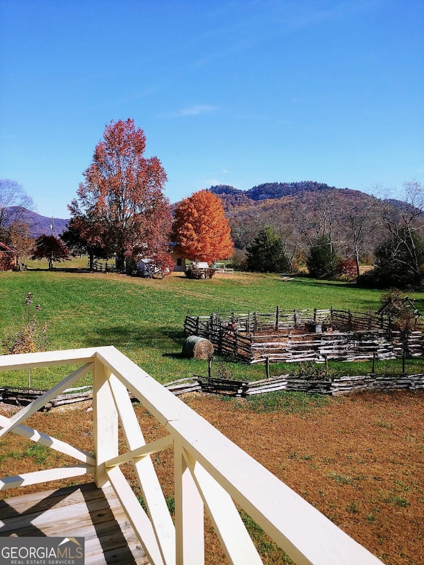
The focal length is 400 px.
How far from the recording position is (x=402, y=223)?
39906 millimetres

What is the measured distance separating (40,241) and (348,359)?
30.4 m

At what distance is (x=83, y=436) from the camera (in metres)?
8.01

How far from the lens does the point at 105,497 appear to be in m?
3.01

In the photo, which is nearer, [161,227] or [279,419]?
[279,419]

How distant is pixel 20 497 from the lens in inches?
120

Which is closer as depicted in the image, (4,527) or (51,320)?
(4,527)

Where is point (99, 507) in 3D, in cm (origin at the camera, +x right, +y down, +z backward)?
(-82, 162, -290)

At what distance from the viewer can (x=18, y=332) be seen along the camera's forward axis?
14422 mm

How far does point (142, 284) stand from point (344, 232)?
45.2 meters

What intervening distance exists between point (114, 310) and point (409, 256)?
89.5ft

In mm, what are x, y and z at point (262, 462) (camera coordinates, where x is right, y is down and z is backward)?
(893, 3207, -7180)

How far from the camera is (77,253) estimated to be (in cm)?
3903

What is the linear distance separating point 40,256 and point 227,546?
38.1 meters

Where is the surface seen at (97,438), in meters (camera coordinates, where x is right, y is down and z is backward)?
(-0.87, 1.18, -3.05)

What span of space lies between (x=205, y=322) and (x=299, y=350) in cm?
501

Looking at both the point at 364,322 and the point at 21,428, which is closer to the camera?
the point at 21,428

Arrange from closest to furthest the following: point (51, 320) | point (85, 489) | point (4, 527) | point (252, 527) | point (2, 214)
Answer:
point (4, 527), point (85, 489), point (252, 527), point (51, 320), point (2, 214)

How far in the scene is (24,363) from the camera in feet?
9.11

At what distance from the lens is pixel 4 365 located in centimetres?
272

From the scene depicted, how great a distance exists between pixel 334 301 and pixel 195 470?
28.7 m

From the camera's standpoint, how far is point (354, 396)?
1145 cm

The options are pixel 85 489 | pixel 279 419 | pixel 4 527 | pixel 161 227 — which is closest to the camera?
pixel 4 527
